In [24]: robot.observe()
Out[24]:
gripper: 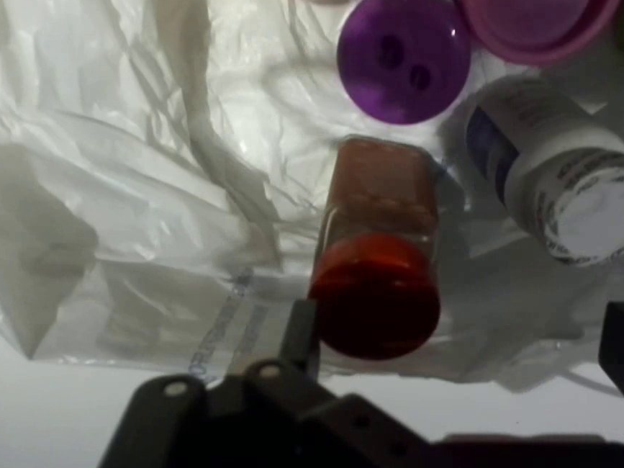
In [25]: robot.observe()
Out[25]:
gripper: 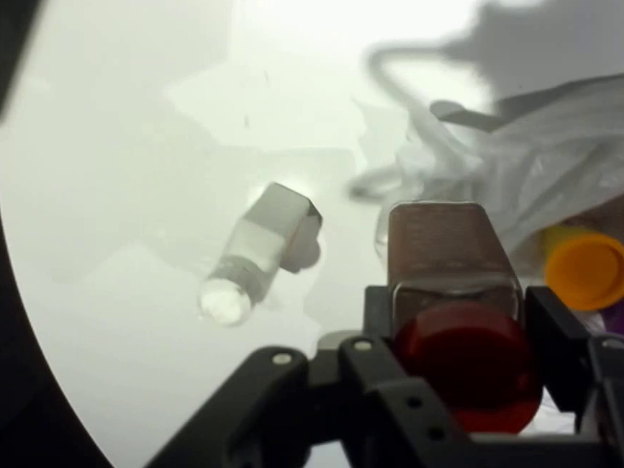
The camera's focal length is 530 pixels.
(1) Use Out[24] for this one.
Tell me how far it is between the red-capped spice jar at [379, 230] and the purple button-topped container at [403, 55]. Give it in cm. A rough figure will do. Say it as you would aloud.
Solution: six centimetres
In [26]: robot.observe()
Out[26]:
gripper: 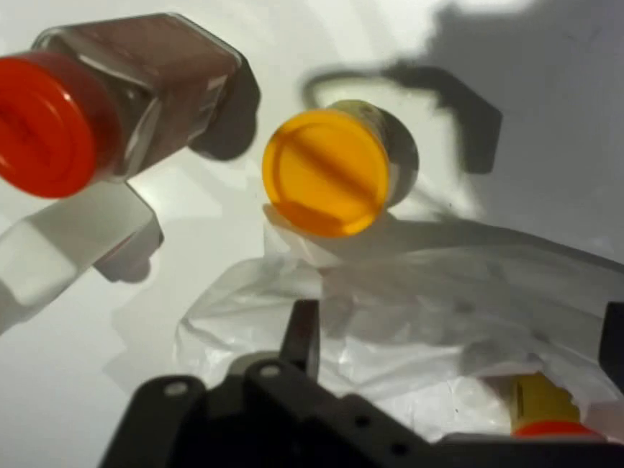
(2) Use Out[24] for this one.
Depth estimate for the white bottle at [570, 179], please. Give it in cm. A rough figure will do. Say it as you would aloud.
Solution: sixteen centimetres
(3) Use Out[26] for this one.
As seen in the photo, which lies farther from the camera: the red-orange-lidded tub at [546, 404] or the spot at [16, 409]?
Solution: the spot at [16, 409]
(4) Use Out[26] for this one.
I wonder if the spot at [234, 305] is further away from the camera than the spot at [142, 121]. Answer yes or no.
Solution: yes
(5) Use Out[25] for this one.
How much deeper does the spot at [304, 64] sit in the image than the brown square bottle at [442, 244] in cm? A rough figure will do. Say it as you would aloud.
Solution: sixteen centimetres
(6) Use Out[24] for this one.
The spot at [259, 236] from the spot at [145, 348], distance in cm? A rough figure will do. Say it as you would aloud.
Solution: eight centimetres
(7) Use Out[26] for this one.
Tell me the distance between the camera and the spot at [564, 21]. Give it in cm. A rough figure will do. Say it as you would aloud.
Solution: twenty centimetres
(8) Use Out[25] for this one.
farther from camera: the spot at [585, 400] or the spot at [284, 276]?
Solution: the spot at [284, 276]
